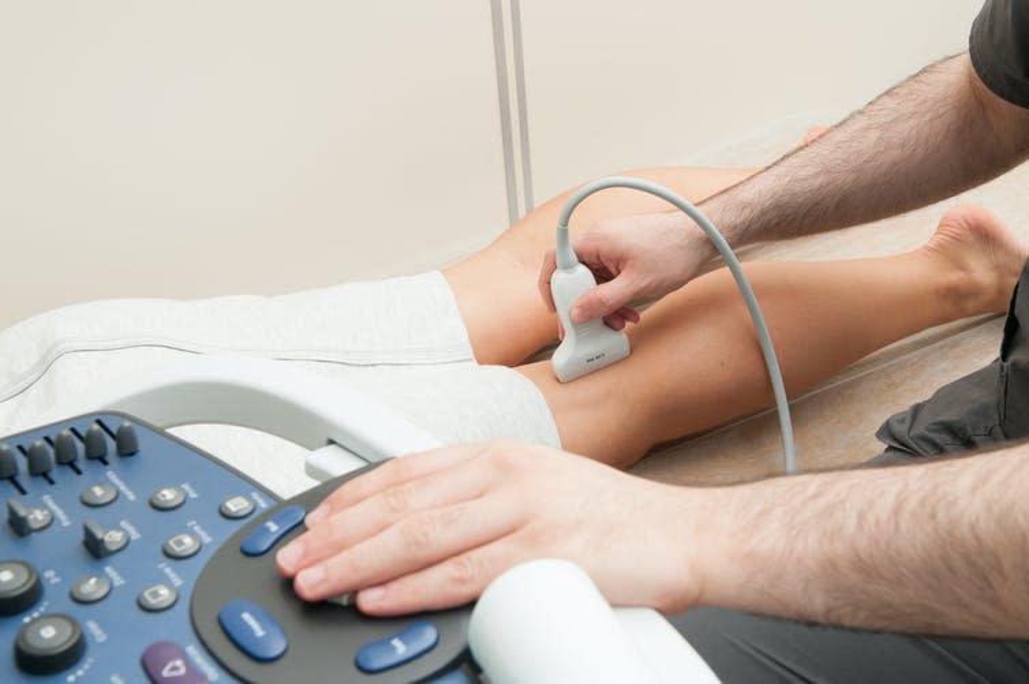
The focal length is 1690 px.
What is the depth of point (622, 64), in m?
1.936
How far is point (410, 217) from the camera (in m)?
1.823
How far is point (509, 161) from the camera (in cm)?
187.6
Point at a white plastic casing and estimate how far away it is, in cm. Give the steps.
Pixel: (582, 336)
Opposite edges: (567, 269), (591, 372)
Apparent size = √((591 - 567)² + (372 - 269)²) = 106 px
True size ≈ 8.5 cm
Depth = focal length × true size / apparent size = 1690 × 8.5 / 106 = 135.5 cm
